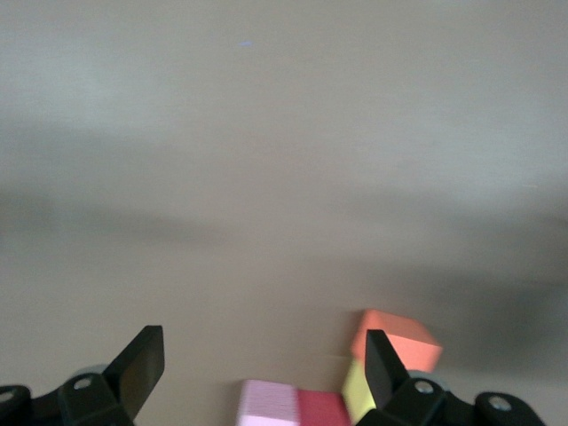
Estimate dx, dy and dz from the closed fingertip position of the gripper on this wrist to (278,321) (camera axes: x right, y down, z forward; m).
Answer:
(0.000, 0.064, 0.249)

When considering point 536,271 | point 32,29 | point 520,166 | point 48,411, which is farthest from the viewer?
point 536,271

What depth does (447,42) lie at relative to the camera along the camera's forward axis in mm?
354

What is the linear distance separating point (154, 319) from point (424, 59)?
419 mm

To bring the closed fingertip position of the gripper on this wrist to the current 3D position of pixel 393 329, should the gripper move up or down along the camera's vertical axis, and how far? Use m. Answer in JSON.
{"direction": "down", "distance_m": 0.061}

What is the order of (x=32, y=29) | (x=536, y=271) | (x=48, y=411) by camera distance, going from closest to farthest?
(x=48, y=411) → (x=32, y=29) → (x=536, y=271)

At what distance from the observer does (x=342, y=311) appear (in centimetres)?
41.4

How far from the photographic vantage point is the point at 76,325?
404 millimetres

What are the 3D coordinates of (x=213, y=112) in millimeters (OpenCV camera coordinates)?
(-77, -110, 361)

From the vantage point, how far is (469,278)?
1.348 ft

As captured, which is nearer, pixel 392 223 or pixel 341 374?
pixel 392 223

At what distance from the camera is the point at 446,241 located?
1.313ft

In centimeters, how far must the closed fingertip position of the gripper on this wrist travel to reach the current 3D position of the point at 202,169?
25.1

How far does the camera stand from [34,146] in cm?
36.1

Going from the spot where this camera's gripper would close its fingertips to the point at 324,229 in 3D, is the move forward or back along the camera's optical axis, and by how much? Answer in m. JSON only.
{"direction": "forward", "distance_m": 0.227}

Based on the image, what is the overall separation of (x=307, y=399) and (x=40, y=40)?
19.27 inches

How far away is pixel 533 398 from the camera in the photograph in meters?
0.449

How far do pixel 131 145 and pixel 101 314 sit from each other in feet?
0.664

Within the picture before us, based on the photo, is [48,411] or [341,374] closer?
[48,411]

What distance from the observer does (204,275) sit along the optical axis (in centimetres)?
39.7

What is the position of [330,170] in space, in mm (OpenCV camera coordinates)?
(48, -50, 378)

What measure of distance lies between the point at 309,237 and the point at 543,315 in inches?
12.32

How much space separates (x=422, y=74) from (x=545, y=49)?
0.430 ft

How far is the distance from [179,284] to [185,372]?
0.381 ft

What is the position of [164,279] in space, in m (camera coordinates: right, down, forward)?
(-0.141, 0.072, 0.397)

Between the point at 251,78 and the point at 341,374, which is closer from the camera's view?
the point at 251,78

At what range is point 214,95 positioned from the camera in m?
0.357
